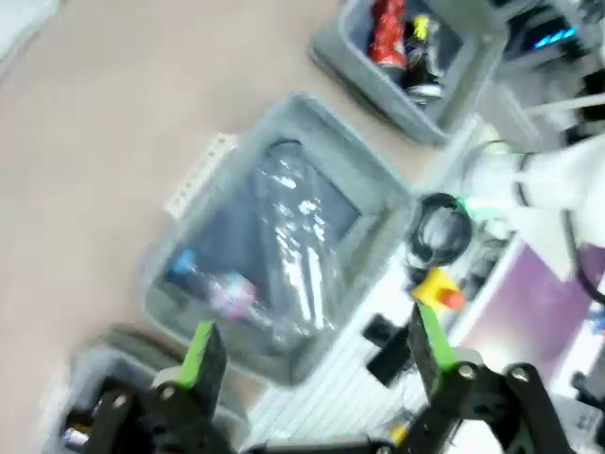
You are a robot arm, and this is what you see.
Question: what depth is the point at (308, 312) at
Give it in inches. Round it.
Answer: 17 inches

Question: Which is further off, the point at (8, 224) or the point at (560, 321)?
Answer: The point at (560, 321)

Question: Which is closest to the camera between the point at (47, 279) and the point at (460, 224)?
Answer: The point at (47, 279)

Question: The point at (82, 92) — depth, in inches? Round it.
Answer: 14 inches

Question: The point at (420, 232) is how far from the camera, in inches? Round it.
Answer: 26 inches

Question: how far away is the point at (8, 224) from the point at (82, 92)
Give it in inches. Round it.
Answer: 8 inches

